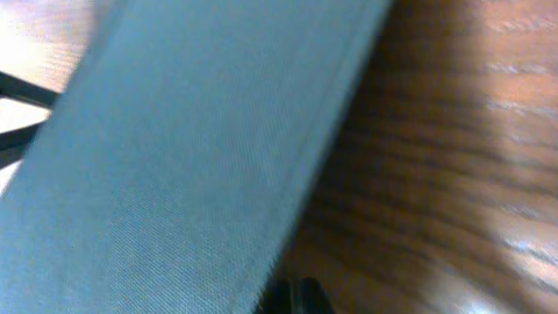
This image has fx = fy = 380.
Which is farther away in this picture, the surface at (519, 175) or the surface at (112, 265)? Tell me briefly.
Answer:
That would be the surface at (112, 265).
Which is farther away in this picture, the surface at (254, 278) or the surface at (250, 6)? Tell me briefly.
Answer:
That would be the surface at (250, 6).
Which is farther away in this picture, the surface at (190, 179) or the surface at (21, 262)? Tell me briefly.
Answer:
That would be the surface at (21, 262).
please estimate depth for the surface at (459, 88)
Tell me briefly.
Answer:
The surface at (459, 88) sits about 93 mm away.
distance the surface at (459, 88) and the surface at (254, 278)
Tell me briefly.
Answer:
About 68 mm apart.
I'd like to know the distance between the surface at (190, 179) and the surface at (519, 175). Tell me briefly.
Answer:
Around 84 mm.
